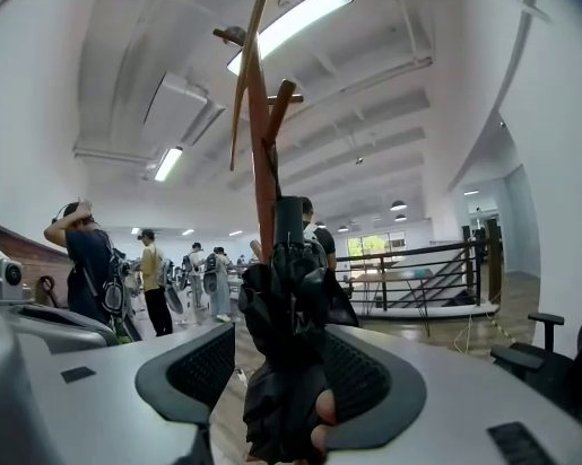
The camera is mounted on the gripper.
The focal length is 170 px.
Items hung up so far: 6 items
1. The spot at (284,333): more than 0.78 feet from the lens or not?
nope
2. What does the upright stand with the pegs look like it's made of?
Wood
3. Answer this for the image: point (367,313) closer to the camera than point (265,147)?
nope
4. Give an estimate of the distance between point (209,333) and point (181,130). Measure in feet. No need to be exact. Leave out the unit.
8
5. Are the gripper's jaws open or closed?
Open
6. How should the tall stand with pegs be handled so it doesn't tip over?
Keep it upright and move slowly
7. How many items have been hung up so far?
So far, 6 items have been hung up.
